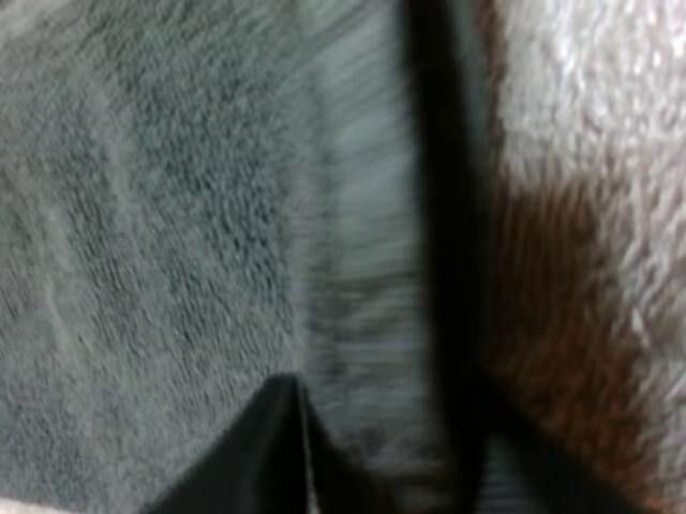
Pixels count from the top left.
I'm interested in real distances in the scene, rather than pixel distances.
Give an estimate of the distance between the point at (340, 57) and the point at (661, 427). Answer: Just about 0.073 metres.
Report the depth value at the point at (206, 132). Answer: It's roughly 0.130 metres from the lens.
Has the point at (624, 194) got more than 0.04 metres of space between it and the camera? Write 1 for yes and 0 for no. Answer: 1
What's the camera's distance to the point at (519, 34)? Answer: The point at (519, 34) sits about 0.091 metres away.
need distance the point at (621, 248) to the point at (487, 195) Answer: About 0.021 metres apart.
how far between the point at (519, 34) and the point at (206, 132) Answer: Close to 0.065 metres.
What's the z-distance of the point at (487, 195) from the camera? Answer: I'd say 0.102 metres.
